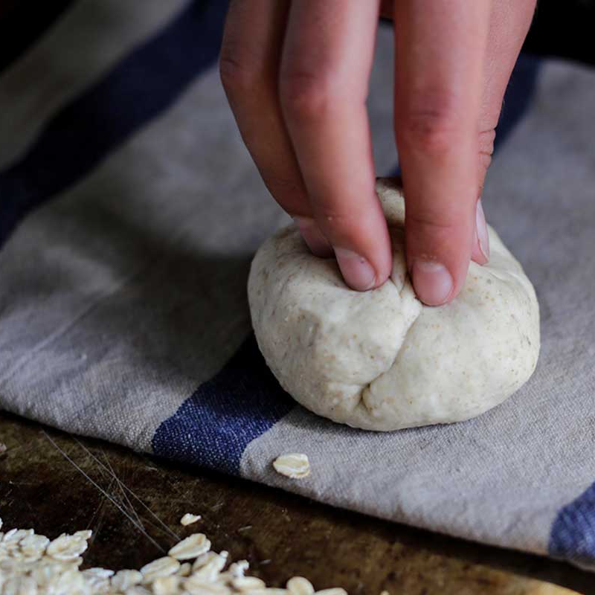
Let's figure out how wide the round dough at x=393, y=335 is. 6.5 cm
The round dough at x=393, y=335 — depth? 31.4 cm
